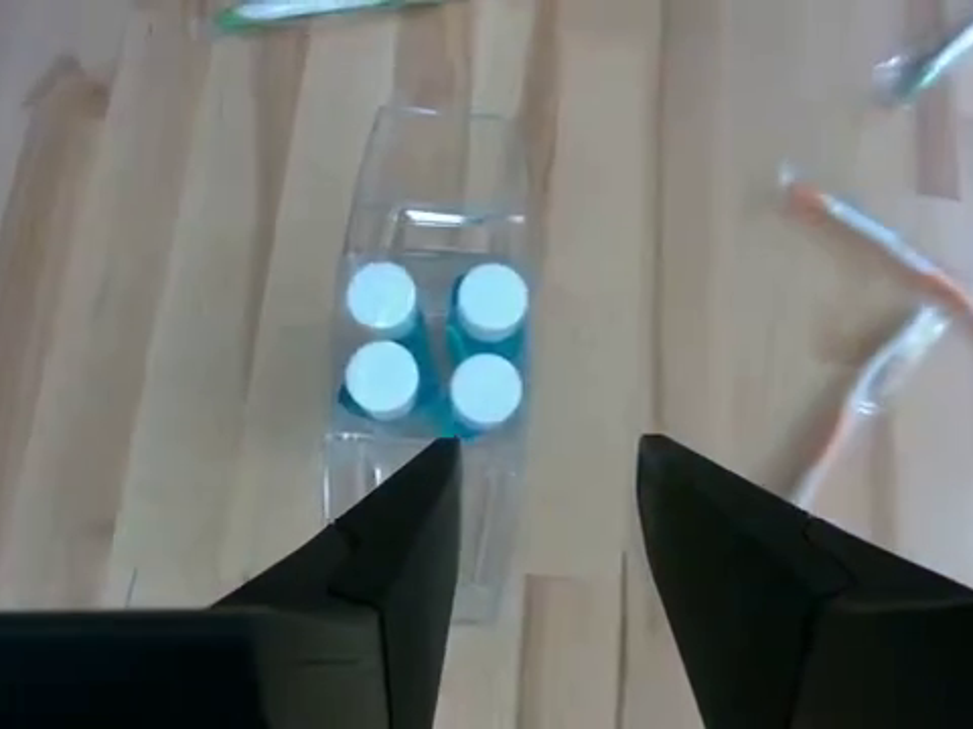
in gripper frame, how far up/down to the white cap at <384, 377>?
Go 2 cm down.
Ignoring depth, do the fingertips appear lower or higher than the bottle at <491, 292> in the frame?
In the frame, the fingertips appear lower than the bottle at <491, 292>.
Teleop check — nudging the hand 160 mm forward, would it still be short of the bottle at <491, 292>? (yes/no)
no
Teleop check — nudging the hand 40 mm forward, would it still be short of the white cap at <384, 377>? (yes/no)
yes
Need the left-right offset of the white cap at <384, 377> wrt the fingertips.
Should be 5 cm left.
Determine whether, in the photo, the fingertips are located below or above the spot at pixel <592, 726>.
The fingertips appear above the spot at pixel <592, 726> in the photo.
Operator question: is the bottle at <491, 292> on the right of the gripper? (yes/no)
no
